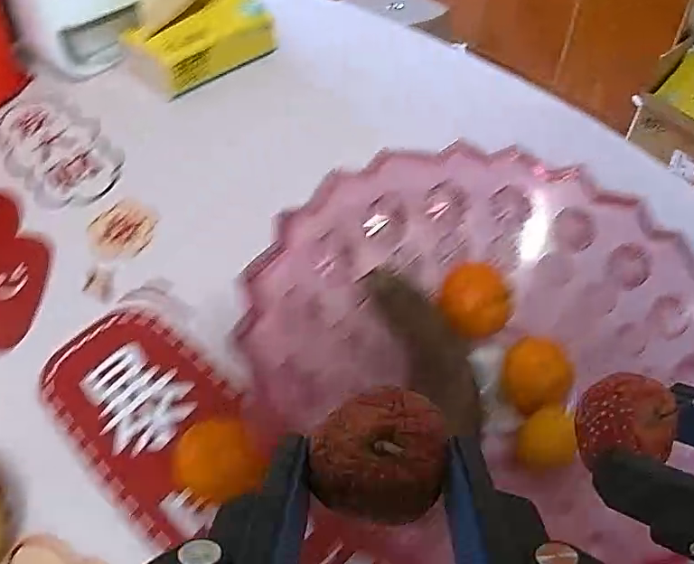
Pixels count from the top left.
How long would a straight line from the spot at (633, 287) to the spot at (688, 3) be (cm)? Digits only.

151.6

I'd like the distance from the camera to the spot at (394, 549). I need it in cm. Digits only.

18.9

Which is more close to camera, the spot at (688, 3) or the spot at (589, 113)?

spot at (688, 3)

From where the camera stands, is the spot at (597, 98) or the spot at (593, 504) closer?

spot at (593, 504)

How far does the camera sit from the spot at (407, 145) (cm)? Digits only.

45.3

